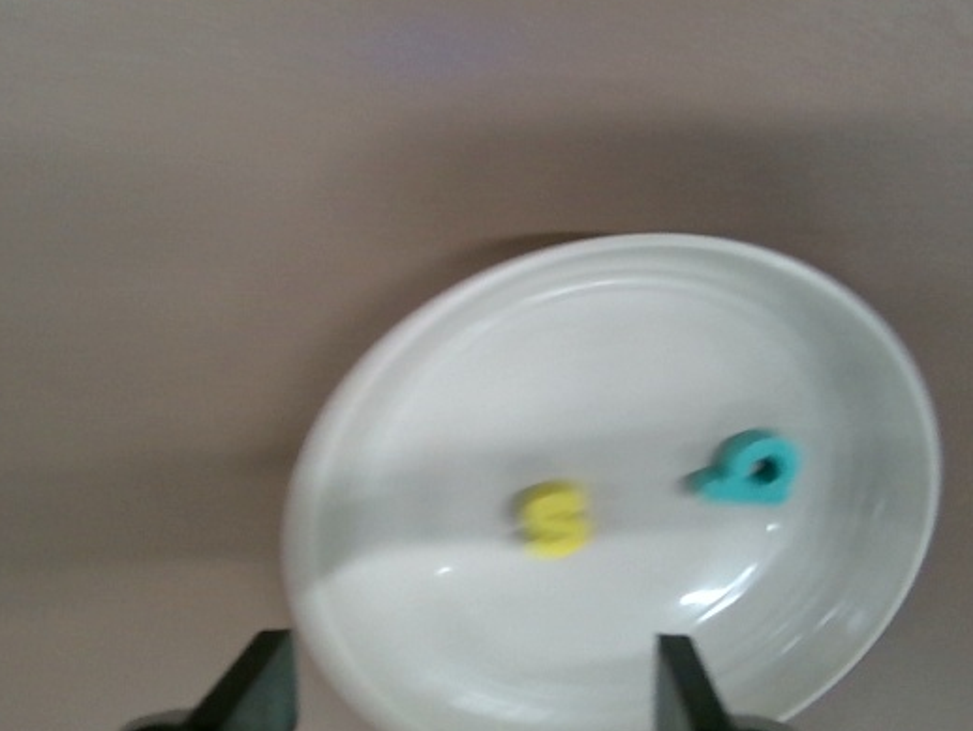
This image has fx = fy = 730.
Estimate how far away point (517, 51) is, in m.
0.185
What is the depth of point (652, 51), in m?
0.188
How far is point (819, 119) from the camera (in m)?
0.199
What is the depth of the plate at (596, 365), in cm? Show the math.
Actual span: about 19.7 cm
Edges: (304, 637), (916, 374)
Span in the image = sqrt((916 - 304)^2 + (637 - 374)^2) = 666 px
Distance from the camera = focal length * actual span / span in the image = 730 * 19.7 / 666 = 21.6 cm
